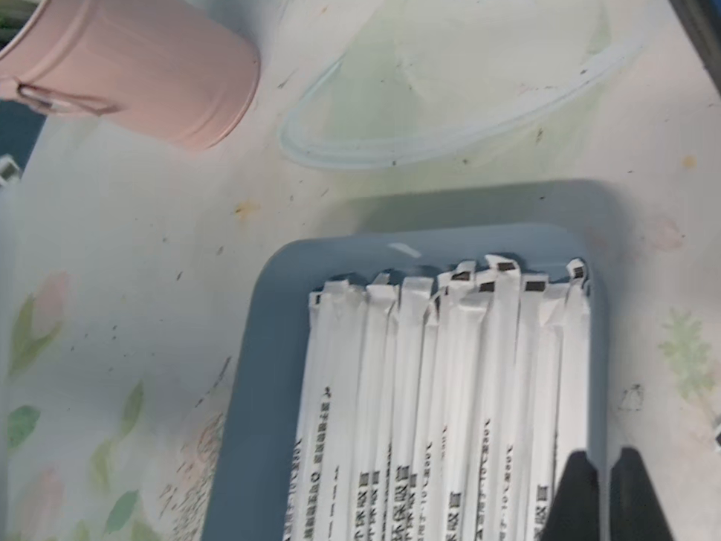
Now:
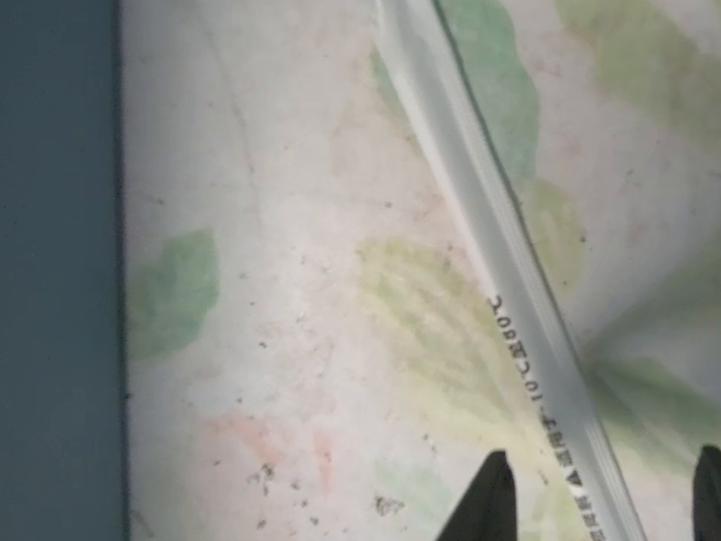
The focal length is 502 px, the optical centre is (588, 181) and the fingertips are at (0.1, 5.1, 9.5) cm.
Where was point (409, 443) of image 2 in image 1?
out of view
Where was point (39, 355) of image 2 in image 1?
out of view
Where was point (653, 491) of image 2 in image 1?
out of view
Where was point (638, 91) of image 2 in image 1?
out of view
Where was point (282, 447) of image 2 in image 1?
out of view
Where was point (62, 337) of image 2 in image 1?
out of view
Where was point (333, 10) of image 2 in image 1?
[706, 463]
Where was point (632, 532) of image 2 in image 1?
out of view
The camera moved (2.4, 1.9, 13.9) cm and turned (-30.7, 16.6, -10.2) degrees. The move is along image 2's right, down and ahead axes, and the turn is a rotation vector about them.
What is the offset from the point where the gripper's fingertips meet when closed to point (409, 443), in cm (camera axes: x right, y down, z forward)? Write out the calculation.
Match in image 1: out of view, so can't triangulate
Depth ~ 11.8 cm
Right of the camera ~ -4.2 cm
Down from the camera ~ 5.7 cm
Offset = (right, down, depth) - fingertips = (-4.2, 5.7, 11.8) - (0.1, 5.1, 9.5) = (-4.3, 0.6, 2.3) cm
Between the fingers? no
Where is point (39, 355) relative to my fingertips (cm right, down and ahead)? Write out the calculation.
Match in image 1: out of view, so can't triangulate
Depth ~ 9.4 cm
Right of the camera ~ -10.4 cm
Down from the camera ~ 3.0 cm
Offset = (right, down, depth) - fingertips = (-10.4, 3.0, 9.4) - (0.1, 5.1, 9.5) = (-10.5, -2.1, -0.1) cm
Between the fingers? no
